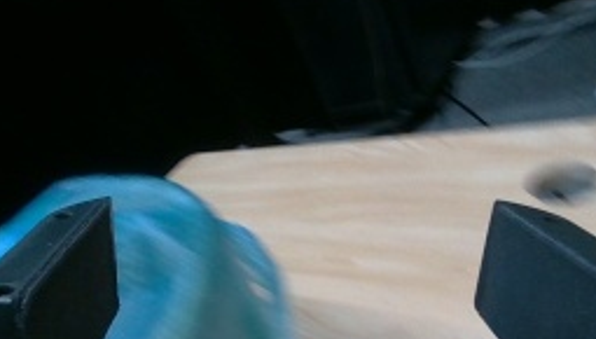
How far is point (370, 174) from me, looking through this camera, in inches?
Looks like 21.5 in.
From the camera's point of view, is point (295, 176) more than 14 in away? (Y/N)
Y
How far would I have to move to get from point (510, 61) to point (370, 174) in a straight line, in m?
Just about 1.552 m.
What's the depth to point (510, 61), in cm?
I'd estimate 189.6 cm.
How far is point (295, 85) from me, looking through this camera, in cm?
Around 173.5 cm.
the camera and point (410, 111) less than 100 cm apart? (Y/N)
N
